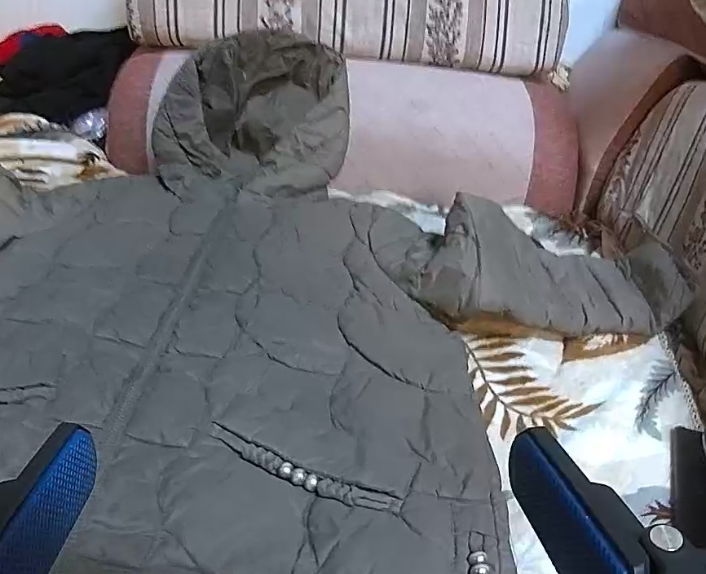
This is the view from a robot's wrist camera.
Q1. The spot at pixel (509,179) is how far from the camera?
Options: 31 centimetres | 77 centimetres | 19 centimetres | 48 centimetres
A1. 77 centimetres

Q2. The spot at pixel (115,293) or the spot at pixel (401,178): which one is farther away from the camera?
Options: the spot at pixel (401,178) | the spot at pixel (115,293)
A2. the spot at pixel (401,178)

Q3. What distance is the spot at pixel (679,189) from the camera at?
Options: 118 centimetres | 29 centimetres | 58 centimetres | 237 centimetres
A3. 58 centimetres

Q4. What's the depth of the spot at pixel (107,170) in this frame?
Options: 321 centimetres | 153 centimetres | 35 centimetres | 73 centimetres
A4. 73 centimetres

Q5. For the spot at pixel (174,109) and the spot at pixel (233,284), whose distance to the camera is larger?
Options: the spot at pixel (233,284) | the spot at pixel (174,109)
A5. the spot at pixel (174,109)

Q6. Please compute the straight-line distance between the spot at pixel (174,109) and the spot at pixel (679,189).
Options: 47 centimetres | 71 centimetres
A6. 71 centimetres

